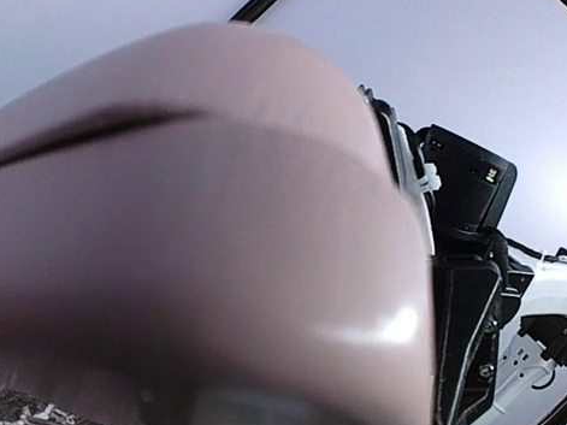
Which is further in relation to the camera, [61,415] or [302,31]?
[302,31]

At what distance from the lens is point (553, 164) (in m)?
0.663

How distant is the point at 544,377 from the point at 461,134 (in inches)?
17.93

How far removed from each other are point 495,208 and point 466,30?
62.6 centimetres

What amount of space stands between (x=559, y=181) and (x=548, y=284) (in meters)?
0.460

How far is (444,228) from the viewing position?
239 mm

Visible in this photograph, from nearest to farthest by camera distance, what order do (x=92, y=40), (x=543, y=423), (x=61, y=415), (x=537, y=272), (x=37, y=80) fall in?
(x=61, y=415) < (x=537, y=272) < (x=37, y=80) < (x=92, y=40) < (x=543, y=423)

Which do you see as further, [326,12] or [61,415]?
[326,12]

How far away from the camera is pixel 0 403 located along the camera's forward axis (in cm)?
24.5

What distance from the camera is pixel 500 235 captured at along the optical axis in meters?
0.261

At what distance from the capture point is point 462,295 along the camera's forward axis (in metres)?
0.146

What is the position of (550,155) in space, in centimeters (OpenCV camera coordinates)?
(50.2, -11.5, 66.5)

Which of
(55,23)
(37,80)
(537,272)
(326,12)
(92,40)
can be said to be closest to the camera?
(537,272)

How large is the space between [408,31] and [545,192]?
40.4 centimetres

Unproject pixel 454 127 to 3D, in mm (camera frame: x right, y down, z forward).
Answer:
(314, -162, 712)

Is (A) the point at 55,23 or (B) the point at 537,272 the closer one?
(B) the point at 537,272

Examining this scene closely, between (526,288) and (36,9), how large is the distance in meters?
0.624

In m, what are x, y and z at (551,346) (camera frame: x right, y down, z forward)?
(0.328, 0.158, 0.411)

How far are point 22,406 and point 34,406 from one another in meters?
0.011

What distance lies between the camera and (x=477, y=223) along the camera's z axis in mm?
241

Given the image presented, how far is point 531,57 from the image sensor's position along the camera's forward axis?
677 mm

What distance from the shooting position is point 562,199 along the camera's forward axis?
657mm

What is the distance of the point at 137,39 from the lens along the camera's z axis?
0.631m
